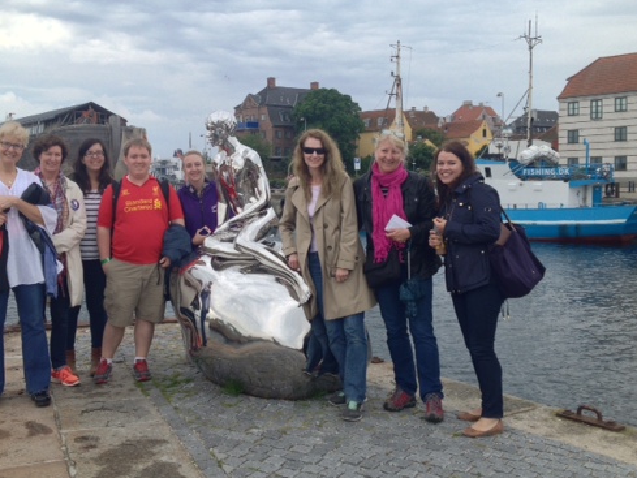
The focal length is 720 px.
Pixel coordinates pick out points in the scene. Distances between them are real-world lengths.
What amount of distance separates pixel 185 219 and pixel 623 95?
5237 cm

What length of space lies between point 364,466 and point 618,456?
5.54 feet

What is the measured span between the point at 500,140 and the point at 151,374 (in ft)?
121

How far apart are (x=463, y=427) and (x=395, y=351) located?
2.45ft

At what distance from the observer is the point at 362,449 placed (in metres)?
4.82

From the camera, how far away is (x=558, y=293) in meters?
21.2

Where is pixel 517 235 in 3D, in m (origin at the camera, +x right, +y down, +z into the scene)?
(1.40, -0.03, 5.14)

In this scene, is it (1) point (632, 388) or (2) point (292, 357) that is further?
(1) point (632, 388)

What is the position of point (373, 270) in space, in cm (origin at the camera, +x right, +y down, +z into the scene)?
(40, 23, 537)

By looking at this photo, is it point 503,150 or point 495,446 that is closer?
point 495,446

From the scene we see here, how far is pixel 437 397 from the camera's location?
5.51 m

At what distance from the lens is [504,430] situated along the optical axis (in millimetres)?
5297

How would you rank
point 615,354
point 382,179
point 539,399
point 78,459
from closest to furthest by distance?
1. point 78,459
2. point 382,179
3. point 539,399
4. point 615,354

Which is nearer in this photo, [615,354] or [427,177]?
[427,177]

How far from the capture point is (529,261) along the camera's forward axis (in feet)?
16.8

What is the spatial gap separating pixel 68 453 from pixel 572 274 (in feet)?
75.5

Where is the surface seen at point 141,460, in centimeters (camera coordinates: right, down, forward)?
(-112, 139, 454)

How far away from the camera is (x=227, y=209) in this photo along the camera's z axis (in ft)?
21.9

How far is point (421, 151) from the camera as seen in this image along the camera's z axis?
66.8 m

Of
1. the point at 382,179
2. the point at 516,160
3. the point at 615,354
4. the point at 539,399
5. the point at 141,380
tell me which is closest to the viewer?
the point at 382,179

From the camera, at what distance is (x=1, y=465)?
4.41 m

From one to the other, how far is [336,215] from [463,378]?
686 centimetres

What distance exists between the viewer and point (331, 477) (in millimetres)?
4369
